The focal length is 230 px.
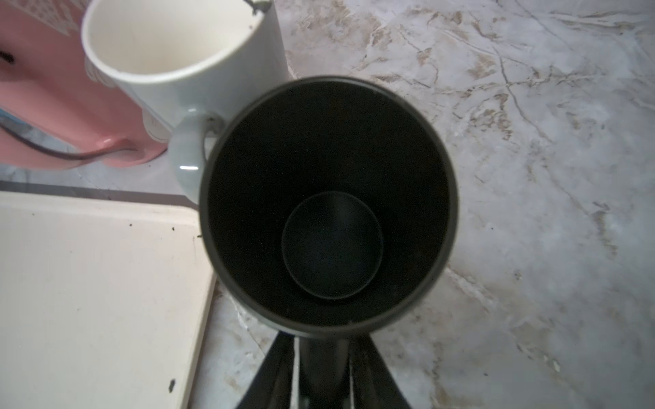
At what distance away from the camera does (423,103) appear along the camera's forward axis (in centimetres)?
19.5

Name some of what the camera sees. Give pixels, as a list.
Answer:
- black mug (329, 198)

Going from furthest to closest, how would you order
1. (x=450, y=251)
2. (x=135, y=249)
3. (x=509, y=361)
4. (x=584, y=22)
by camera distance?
(x=584, y=22) > (x=135, y=249) > (x=509, y=361) > (x=450, y=251)

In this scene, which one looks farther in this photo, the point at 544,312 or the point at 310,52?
the point at 310,52

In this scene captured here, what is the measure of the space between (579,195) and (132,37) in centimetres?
28.1

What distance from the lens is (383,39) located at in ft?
0.73

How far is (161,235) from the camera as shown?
169 millimetres

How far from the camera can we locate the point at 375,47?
0.22 m

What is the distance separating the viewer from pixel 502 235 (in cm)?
15.5

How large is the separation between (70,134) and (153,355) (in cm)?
14.0

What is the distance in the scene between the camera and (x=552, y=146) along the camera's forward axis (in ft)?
0.57

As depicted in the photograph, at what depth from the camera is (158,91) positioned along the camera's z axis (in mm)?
87

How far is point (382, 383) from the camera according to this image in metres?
0.06

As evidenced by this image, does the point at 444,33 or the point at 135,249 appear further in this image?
the point at 444,33

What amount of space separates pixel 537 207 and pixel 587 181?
0.04 metres

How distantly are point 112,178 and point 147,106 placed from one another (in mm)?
138

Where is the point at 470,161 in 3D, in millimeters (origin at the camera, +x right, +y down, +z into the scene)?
(113, -29, 175)

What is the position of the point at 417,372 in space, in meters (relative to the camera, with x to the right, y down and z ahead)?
(0.056, 0.092, 0.134)
